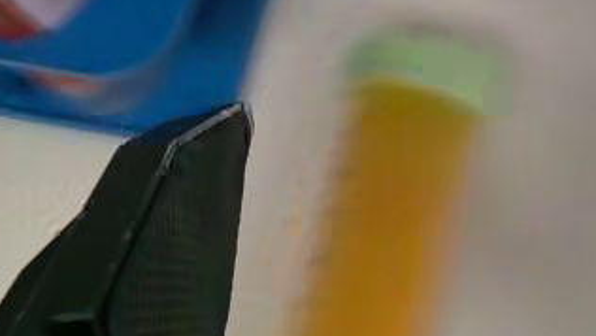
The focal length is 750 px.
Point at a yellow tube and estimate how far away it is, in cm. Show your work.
Pixel: (425, 85)
Edges: (325, 222), (446, 251)
Apparent span = √((446 - 325)² + (251 - 222)²) = 124 px
Physical span ≈ 2.9 cm
Distance from the camera = focal length · physical span / apparent span = 750 · 2.9 / 124 = 17.5 cm
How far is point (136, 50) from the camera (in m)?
0.155
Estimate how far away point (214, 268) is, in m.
0.085
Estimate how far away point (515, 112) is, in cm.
18.6
